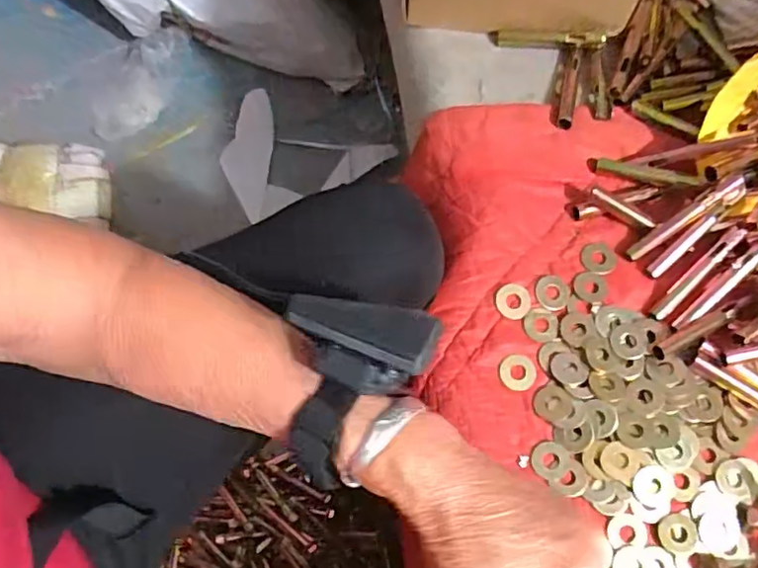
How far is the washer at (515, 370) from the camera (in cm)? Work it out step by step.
Endpoints: (498, 373), (537, 373)
Physical span ≈ 2.6 cm
Span in the image = 537 - 498 = 39 px
Focal length ≈ 590 px
Distance = focal length * physical span / span in the image = 590 * 2.6 / 39 = 39.3 cm
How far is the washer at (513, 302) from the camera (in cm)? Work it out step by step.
Endpoints: (494, 302), (532, 302)
Physical span ≈ 2.6 cm
Span in the image = 532 - 494 = 38 px
Distance = focal length * physical span / span in the image = 590 * 2.6 / 38 = 40.4 cm
